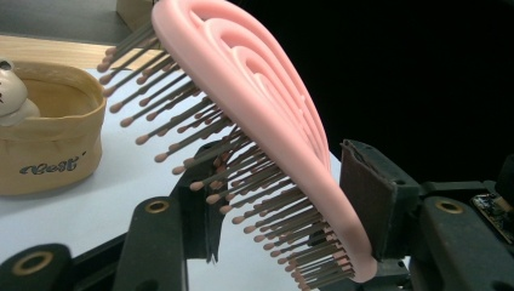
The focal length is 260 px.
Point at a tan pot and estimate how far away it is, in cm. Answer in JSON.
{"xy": [50, 146], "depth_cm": 17.6}
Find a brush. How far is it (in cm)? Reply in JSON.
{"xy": [318, 237], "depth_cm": 8.8}
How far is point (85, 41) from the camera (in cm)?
139.0
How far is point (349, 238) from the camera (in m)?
0.082
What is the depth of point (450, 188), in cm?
16.3
